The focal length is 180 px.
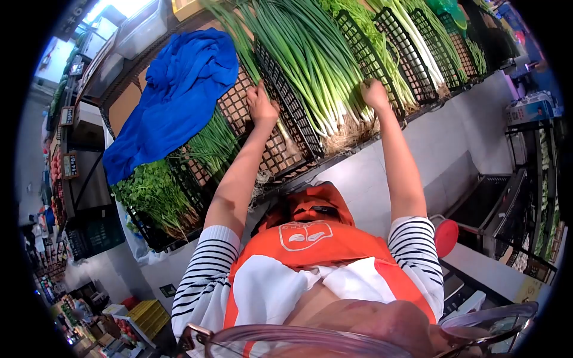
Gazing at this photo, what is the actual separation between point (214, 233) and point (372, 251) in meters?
0.250

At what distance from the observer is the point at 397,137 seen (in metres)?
0.332

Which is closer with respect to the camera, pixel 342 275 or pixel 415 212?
pixel 342 275

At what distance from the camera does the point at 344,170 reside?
1687 millimetres

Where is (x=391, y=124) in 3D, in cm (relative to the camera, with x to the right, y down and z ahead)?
(20.9, -11.9, 33.7)

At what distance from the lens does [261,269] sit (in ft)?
0.656

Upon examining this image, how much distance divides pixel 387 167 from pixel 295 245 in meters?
0.256

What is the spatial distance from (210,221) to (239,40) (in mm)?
503

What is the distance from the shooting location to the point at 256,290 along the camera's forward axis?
0.590 feet

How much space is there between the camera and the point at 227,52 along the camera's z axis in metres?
0.408

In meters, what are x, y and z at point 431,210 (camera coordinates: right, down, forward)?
(1.562, 0.339, 1.623)

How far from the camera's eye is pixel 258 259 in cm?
21.5

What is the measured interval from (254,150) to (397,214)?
1.091 feet

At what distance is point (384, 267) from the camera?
20.4cm

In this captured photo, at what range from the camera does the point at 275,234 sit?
30.1 centimetres

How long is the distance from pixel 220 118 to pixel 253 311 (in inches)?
18.77

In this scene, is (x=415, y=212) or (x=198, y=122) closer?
(x=415, y=212)

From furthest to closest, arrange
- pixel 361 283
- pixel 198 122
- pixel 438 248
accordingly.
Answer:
pixel 438 248, pixel 198 122, pixel 361 283

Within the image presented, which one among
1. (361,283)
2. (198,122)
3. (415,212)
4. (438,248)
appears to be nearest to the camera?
(361,283)

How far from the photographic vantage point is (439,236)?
1080 mm

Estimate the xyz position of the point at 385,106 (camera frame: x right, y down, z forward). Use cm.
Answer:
(20.0, -16.3, 34.3)

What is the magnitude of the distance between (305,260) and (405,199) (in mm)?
234
